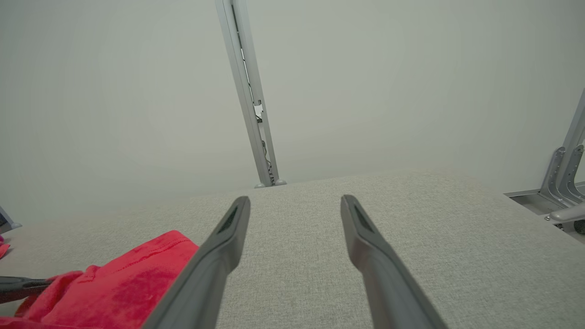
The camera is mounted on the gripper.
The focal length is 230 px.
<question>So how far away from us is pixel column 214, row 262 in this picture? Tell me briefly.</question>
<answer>2.9 inches from the camera.</answer>
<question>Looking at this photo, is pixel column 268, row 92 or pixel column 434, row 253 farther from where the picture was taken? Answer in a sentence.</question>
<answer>Pixel column 268, row 92 sits farther back.</answer>
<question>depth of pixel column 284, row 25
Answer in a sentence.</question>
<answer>That's 22.6 inches.</answer>
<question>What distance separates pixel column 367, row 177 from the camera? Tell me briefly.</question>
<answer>Estimated at 17.1 inches.</answer>
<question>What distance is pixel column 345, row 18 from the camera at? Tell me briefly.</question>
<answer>Approximately 22.3 inches.</answer>
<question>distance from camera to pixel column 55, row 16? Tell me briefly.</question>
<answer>20.8 inches or so.</answer>
